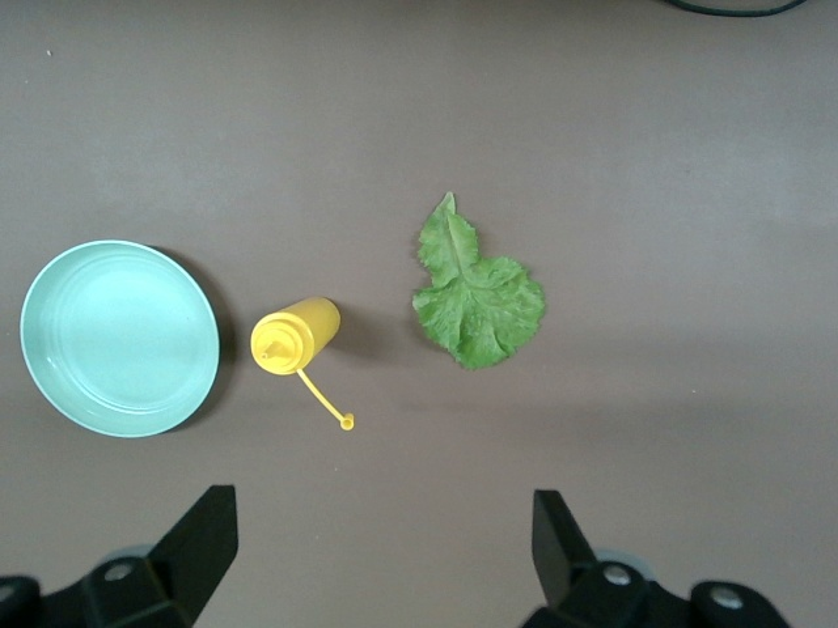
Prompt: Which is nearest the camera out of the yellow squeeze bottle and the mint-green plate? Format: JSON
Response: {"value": "yellow squeeze bottle"}

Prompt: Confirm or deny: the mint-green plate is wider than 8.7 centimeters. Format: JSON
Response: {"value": true}

